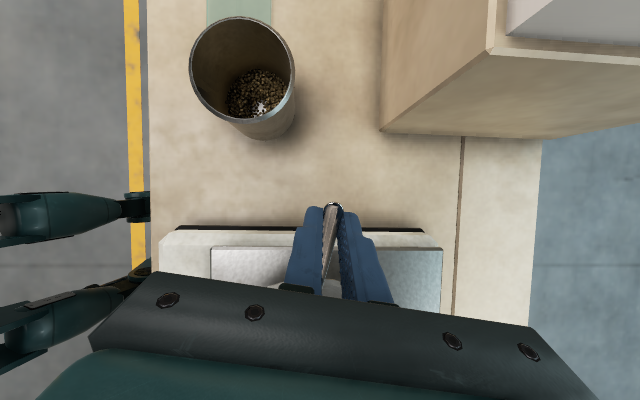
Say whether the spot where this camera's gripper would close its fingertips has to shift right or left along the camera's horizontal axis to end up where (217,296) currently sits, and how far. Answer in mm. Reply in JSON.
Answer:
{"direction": "left", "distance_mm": 33}

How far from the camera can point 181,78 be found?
323mm

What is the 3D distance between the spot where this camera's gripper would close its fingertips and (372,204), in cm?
21.7

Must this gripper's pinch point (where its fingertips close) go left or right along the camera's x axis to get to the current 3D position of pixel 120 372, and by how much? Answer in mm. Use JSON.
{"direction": "left", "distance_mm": 42}

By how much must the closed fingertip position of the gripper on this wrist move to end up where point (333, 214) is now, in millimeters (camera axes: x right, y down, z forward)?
(2, -6, -8)

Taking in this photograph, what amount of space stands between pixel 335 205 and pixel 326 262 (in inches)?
1.81

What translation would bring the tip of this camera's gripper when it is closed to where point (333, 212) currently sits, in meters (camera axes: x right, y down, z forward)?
(0.002, -0.007, -0.009)

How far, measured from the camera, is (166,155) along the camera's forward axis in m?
0.328

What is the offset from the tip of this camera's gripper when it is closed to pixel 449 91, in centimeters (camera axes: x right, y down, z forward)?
(10.7, -11.0, 4.5)

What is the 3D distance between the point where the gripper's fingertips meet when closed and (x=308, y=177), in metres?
0.201

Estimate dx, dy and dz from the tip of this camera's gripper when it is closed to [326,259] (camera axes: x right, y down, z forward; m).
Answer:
(-0.002, 0.027, 0.007)

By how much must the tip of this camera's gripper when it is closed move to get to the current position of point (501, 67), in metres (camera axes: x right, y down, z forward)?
(0.120, -0.108, 0.005)

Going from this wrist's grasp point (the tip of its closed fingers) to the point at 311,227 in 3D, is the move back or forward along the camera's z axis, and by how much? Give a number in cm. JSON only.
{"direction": "back", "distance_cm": 3.2}

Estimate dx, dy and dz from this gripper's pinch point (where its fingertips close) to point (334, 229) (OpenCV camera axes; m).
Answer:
(0.003, 0.005, -0.002)

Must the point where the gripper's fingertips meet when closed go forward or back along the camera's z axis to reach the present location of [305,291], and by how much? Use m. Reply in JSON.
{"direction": "back", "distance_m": 0.076}

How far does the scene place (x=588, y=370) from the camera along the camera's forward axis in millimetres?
1465

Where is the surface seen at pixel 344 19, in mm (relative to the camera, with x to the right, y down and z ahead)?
(37, -269, 335)

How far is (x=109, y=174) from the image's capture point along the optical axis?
1.184 metres
